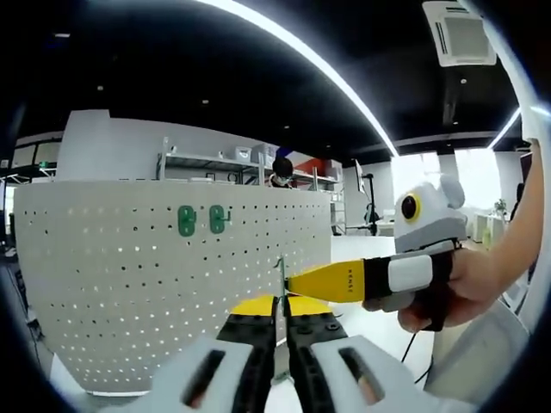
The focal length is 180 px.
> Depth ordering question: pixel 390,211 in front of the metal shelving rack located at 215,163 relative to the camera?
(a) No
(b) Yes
(a) No
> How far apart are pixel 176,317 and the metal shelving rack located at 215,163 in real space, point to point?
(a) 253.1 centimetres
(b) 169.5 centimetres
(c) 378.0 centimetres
(a) 253.1 centimetres
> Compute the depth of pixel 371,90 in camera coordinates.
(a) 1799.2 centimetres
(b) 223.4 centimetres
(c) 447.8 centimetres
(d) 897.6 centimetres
(b) 223.4 centimetres
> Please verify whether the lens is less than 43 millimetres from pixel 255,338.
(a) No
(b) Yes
(a) No
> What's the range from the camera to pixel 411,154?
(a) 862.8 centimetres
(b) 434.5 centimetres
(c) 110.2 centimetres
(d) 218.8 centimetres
(b) 434.5 centimetres
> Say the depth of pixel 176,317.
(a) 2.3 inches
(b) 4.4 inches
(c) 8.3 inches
(c) 8.3 inches
